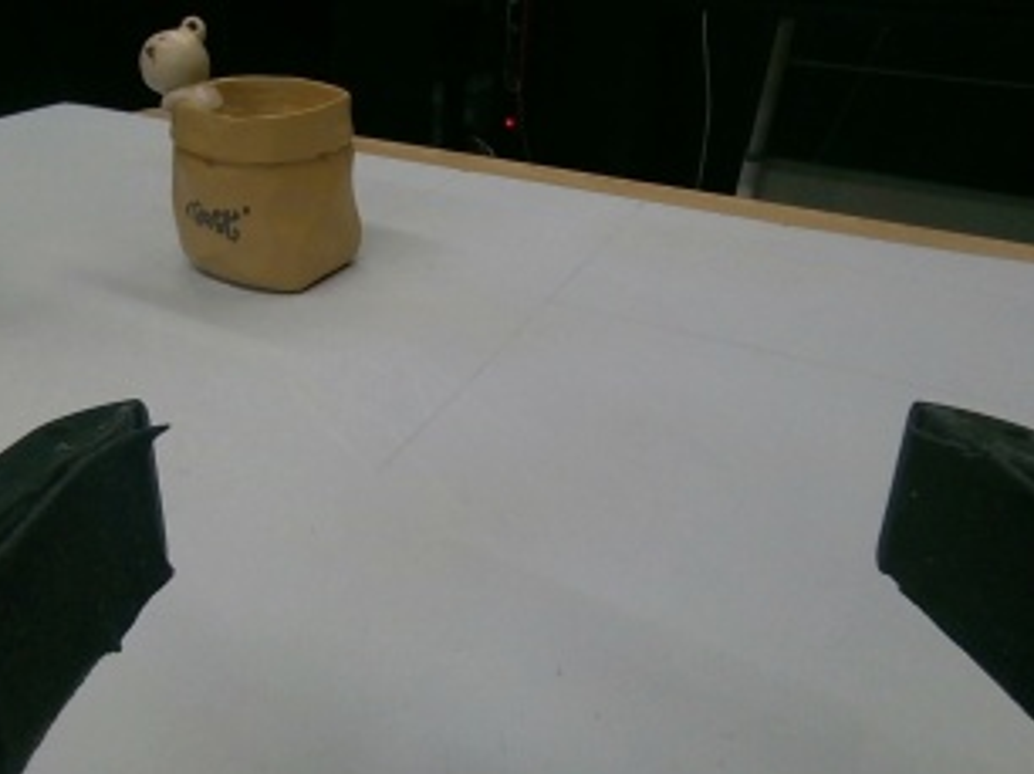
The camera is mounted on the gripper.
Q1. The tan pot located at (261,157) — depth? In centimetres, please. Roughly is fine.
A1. about 29 cm

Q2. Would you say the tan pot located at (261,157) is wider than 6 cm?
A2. yes

